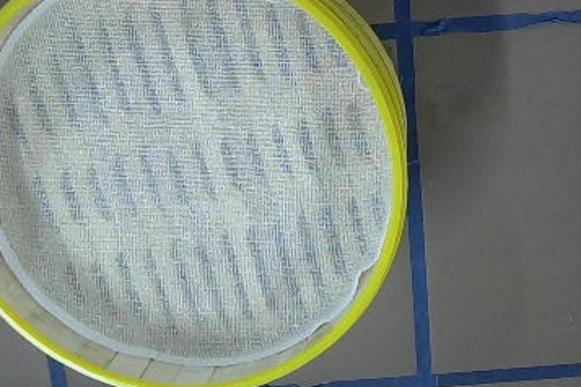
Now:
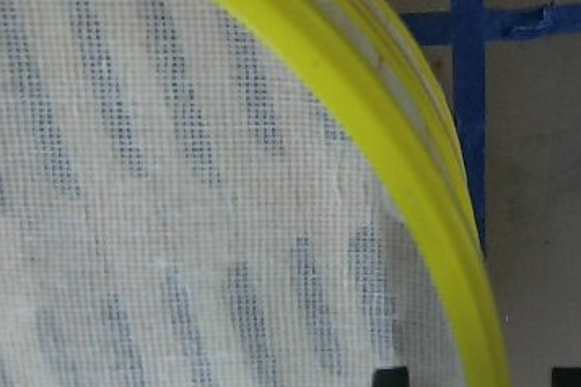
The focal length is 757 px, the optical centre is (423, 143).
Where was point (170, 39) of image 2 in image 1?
[277, 28]
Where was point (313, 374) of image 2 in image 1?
[332, 166]
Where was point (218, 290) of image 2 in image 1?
[294, 129]
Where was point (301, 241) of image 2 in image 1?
[327, 108]
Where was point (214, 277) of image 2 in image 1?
[292, 123]
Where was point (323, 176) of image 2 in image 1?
[335, 80]
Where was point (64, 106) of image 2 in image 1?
[236, 54]
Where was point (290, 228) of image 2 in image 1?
[322, 102]
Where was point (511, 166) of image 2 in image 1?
[429, 100]
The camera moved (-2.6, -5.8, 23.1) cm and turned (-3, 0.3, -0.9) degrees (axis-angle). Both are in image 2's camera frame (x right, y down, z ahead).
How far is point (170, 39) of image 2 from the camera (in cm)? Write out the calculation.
Match in image 1: (277, 28)
Lens distortion: small
Without the rotation = (277, 28) rotated by (3, -0.3, 0.9) degrees = (274, -15)
Shift in x = 274 - 170 = 104 px
Pixels from centre = 274 - 423 = -149 px
Depth = (focal length * move right - pixels from centre * move ahead) / shift = (757 * (-2.6) - (-149) * 23.1) / 104 = (-1968.2 - (-3441.9)) / 104 = 1473.7 / 104 = 14.2 cm
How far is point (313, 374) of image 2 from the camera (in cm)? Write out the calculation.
Match in image 1: (332, 166)
Lens distortion: small
Without the rotation = (332, 166) rotated by (3, -0.3, 0.9) degrees = (328, 125)
Shift in y = 125 - 374 = -249 px
Pixels from centre = 125 - 143 = -18 px
Depth = (focal length * move down - pixels from centre * move ahead) / shift = (757 * (-5.8) - (-18) * 23.1) / (-249) = (-4390.6 - (-415.8)) / (-249) = -3974.8 / (-249) = 16.0 cm
